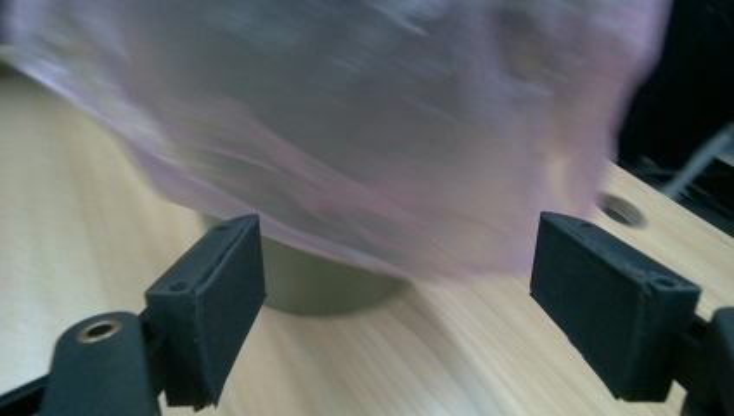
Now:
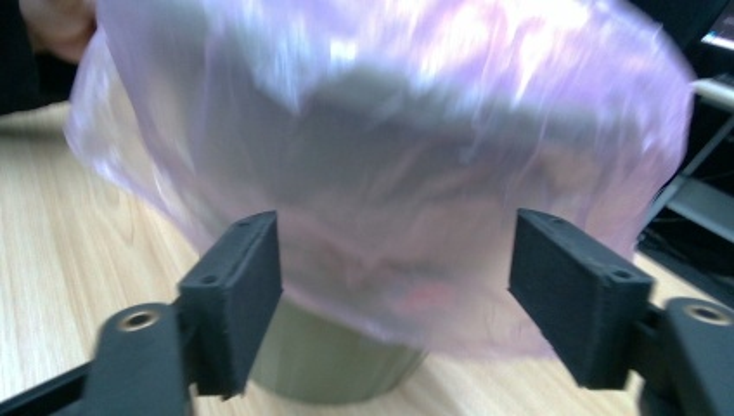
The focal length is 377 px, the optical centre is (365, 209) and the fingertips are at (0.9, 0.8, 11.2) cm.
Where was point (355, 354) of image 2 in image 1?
[338, 274]
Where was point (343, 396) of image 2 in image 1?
[328, 308]
